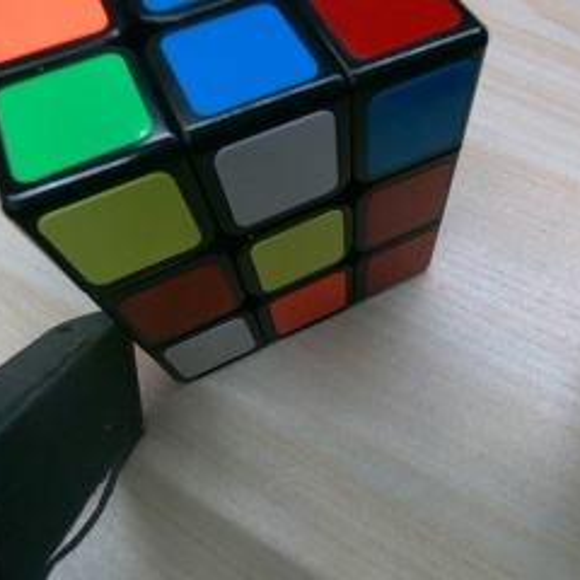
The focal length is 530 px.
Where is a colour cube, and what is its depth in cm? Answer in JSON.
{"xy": [228, 134], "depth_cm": 5.1}
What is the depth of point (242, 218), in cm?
6.2
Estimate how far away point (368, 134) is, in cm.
6.0
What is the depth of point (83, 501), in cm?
6.8
